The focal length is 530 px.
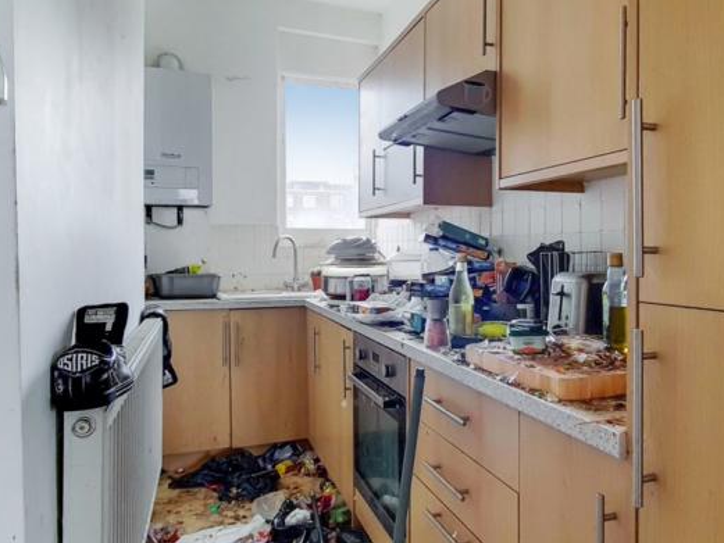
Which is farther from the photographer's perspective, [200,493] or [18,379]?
[200,493]

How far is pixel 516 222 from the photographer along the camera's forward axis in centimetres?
211

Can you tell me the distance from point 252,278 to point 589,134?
2.73 m

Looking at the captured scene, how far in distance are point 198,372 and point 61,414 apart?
2111 mm

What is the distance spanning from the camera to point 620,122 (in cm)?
109

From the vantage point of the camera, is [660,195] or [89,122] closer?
[660,195]

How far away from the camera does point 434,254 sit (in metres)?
2.76

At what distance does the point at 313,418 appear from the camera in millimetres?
2972

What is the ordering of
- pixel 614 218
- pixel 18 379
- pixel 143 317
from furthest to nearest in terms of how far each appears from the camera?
pixel 143 317 → pixel 614 218 → pixel 18 379

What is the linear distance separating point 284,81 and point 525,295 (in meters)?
2.54

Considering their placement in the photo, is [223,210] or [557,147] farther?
[223,210]

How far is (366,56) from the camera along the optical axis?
3.74 meters

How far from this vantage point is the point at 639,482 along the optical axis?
2.56 feet

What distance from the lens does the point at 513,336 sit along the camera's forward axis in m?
1.28

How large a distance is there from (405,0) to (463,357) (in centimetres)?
274

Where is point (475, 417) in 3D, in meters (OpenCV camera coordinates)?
(0.28, 0.34, 1.24)

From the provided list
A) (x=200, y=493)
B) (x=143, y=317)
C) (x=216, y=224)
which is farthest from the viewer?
(x=216, y=224)

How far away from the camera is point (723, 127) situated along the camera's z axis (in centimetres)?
67

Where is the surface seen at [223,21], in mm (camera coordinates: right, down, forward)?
(-858, -1593, 3454)

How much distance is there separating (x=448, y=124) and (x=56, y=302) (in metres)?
1.35

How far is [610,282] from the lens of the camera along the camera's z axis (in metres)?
1.36

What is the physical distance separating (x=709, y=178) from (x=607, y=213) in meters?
0.94

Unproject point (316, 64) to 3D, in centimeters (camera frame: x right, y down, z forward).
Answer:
(-29, -142, 367)
